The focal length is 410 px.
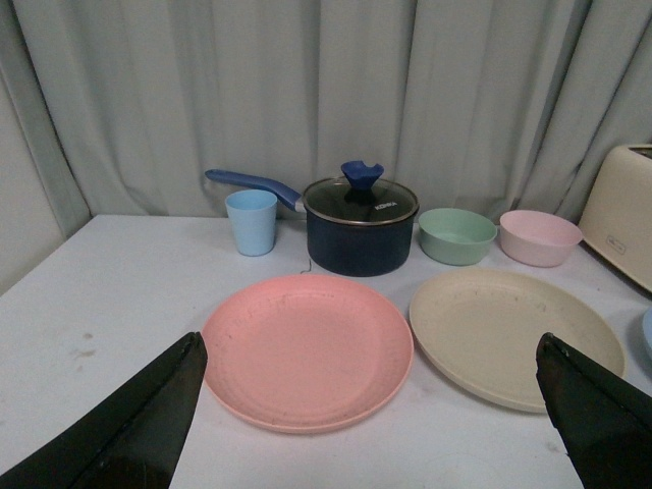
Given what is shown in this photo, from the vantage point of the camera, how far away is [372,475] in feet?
1.101

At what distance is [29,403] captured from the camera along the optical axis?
39.2 centimetres

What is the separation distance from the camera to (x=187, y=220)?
721mm

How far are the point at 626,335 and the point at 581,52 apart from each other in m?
0.380

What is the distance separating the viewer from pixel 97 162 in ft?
2.146

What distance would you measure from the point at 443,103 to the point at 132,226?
0.544 m

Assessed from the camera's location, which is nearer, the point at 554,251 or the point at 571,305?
the point at 571,305

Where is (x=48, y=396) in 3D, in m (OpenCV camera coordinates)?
(-0.275, 0.145, 0.399)

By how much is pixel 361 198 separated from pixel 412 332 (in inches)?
8.22

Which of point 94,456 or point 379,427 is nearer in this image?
point 94,456

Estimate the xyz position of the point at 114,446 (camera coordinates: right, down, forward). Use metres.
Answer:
(-0.034, 0.032, 0.065)

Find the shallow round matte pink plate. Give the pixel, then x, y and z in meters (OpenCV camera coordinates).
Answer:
(307, 351), at (-0.021, 0.112, 0.450)

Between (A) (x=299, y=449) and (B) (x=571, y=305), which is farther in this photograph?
(B) (x=571, y=305)

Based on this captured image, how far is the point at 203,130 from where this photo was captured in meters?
0.627

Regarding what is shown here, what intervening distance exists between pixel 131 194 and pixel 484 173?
23.63 inches

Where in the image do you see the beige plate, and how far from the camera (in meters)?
(514, 337), 0.469 meters

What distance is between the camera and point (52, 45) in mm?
547

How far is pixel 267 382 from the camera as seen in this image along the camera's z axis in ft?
1.352

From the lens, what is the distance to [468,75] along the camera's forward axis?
563mm
